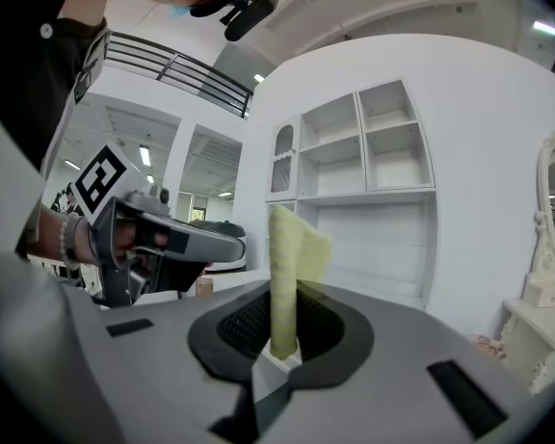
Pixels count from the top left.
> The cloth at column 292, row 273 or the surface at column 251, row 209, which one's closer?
The cloth at column 292, row 273 is in front.
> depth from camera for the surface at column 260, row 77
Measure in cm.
Its depth is about 276.9 centimeters.
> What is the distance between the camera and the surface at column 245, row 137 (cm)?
208.4 centimeters.
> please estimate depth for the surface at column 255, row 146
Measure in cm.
It's about 181.6 centimeters away.
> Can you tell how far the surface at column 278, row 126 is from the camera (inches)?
I'd say 41.2 inches.
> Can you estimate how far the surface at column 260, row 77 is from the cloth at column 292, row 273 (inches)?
182.0 inches
